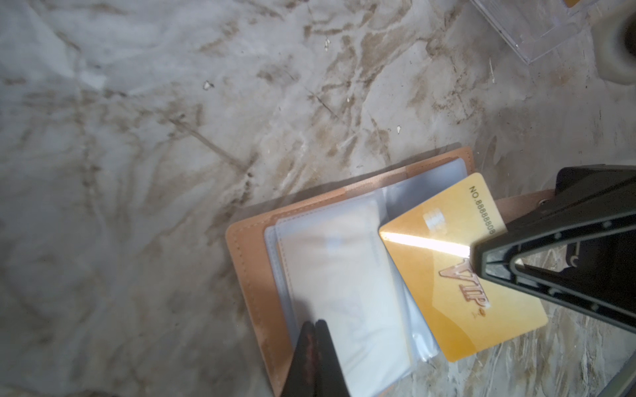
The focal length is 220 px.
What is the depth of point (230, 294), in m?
0.093
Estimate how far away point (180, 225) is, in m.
0.086
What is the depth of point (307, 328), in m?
0.089
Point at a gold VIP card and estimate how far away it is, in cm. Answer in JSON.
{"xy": [475, 313], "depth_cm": 11.7}
